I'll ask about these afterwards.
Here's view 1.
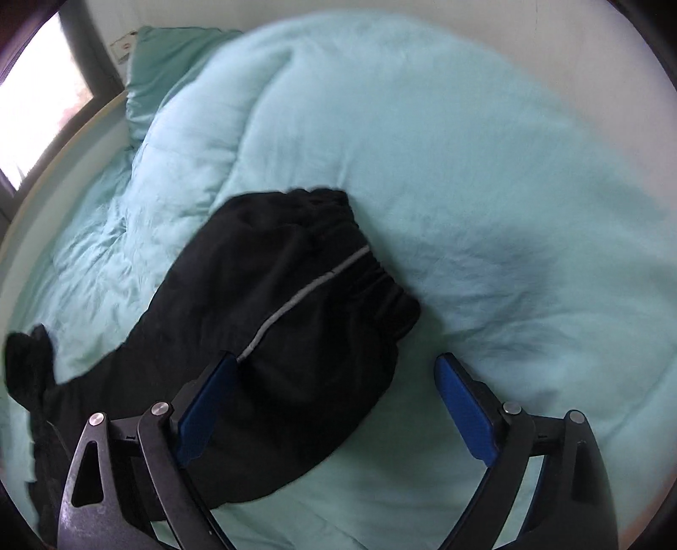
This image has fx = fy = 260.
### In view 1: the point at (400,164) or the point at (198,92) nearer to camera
point at (400,164)

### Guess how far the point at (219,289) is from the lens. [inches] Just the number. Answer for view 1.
4.9

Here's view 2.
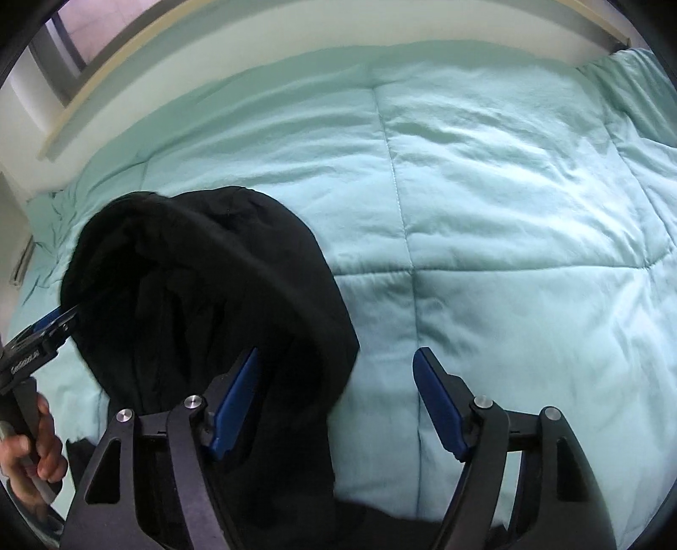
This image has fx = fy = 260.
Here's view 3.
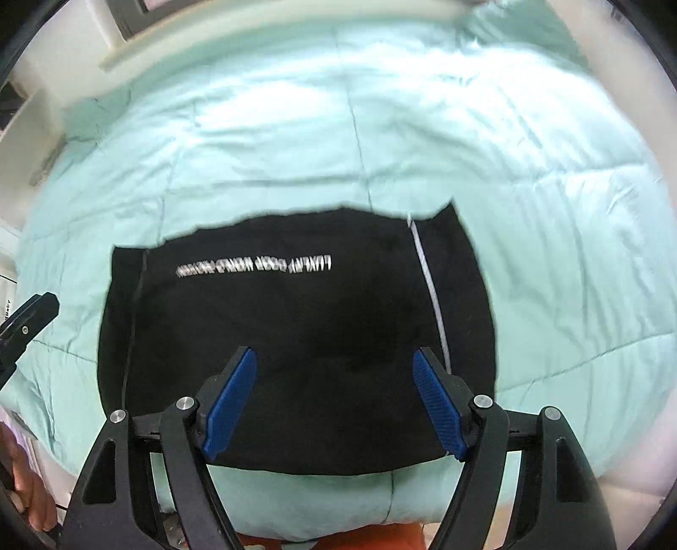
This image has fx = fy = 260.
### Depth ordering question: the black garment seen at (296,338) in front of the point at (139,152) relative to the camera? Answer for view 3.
yes

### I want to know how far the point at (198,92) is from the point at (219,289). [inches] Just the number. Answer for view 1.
12.6

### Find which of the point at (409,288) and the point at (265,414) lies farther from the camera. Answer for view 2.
point at (409,288)

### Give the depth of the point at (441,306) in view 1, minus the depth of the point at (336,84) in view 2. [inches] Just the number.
-2.9

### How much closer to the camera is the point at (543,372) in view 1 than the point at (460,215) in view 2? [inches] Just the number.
2.3

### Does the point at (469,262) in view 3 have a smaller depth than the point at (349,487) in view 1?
no

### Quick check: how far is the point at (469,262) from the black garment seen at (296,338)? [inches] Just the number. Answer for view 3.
8.7

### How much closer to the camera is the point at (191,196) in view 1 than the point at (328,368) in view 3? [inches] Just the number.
1.6

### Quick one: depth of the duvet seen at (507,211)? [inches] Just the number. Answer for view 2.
5.9

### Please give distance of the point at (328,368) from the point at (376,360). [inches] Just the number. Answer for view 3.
2.1

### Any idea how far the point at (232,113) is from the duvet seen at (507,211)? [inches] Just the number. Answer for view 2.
10.8

